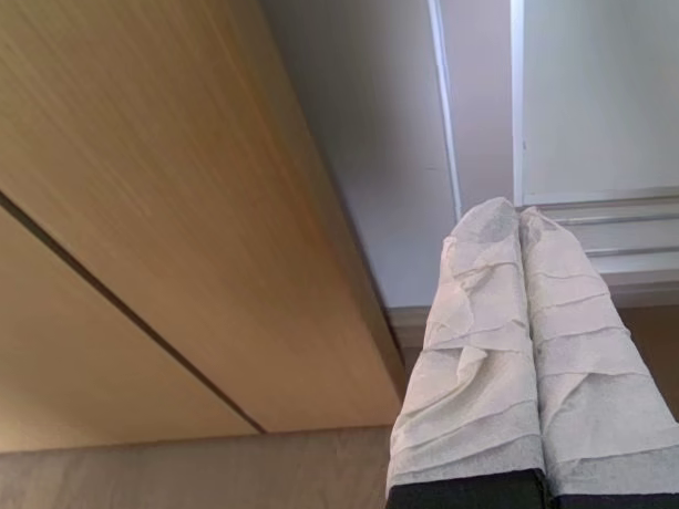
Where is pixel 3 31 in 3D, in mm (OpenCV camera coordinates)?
(-116, -78, 272)

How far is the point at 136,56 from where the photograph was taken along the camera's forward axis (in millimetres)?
280

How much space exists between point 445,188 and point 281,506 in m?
0.407

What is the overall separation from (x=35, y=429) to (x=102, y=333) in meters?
0.247

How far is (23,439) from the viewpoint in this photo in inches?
28.31

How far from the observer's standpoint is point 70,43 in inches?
10.80

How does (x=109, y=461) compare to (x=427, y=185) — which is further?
(x=109, y=461)

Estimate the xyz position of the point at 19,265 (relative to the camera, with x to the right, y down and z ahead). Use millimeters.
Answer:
(-171, 6, 417)

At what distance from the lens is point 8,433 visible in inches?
27.41

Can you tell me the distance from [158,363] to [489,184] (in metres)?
0.287

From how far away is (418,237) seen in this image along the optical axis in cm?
62.0

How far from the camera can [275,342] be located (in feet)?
1.716

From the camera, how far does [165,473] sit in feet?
2.639

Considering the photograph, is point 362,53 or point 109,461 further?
point 109,461

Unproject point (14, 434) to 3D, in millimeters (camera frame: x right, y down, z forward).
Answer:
(-292, 165, 703)

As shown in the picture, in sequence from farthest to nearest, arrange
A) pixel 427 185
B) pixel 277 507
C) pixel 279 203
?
pixel 277 507 → pixel 427 185 → pixel 279 203

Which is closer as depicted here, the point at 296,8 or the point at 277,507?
the point at 296,8

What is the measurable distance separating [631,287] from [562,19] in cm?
38.2

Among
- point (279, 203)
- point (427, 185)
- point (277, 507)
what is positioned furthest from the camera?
point (277, 507)

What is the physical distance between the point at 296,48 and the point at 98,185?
144 millimetres

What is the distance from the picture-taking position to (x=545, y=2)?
0.935m

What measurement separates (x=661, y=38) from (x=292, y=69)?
0.632 metres

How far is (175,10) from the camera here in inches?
10.23
